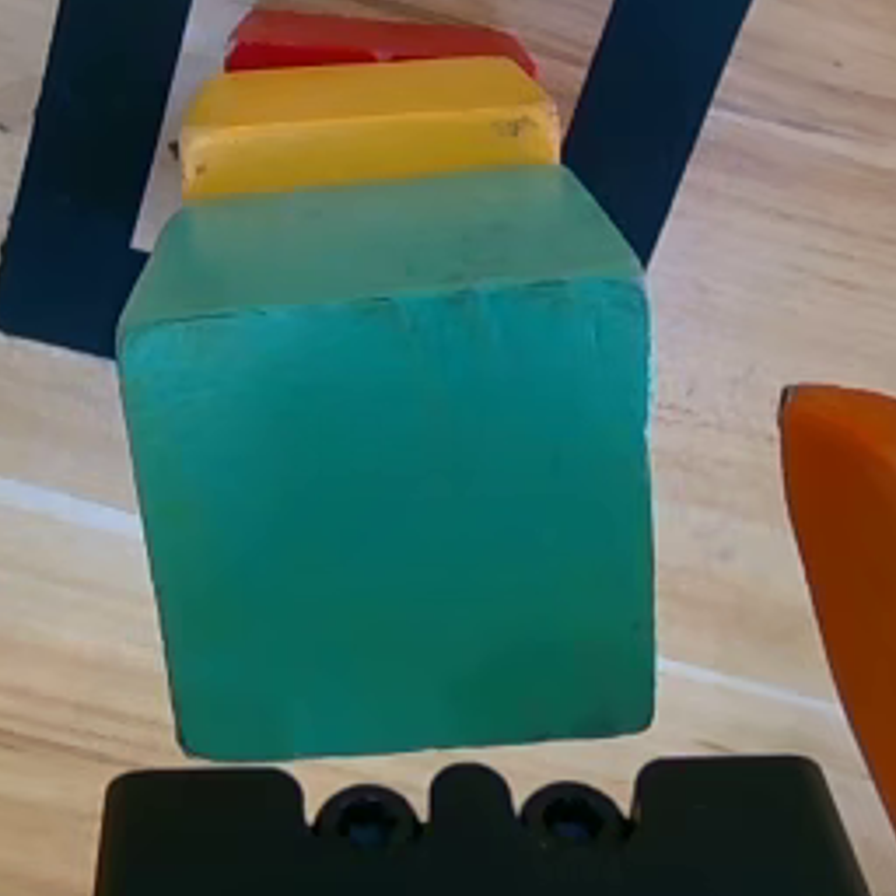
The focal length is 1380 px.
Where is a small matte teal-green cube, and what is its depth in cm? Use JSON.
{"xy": [383, 379], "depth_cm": 11.3}
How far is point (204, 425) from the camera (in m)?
0.114
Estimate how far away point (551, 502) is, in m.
0.116
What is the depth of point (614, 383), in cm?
11.3
